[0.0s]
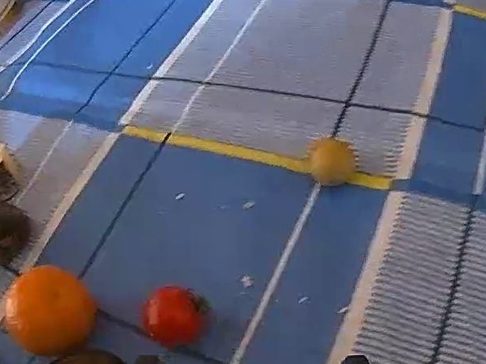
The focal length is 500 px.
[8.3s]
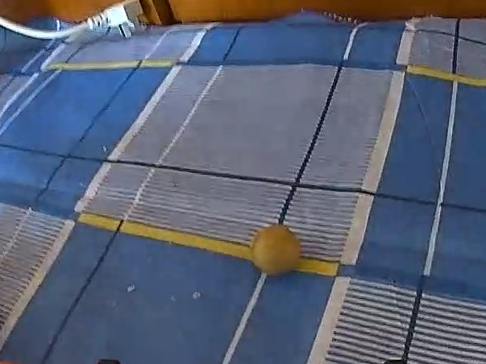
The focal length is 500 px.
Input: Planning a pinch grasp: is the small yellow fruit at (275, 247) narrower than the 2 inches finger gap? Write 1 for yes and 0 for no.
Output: 1
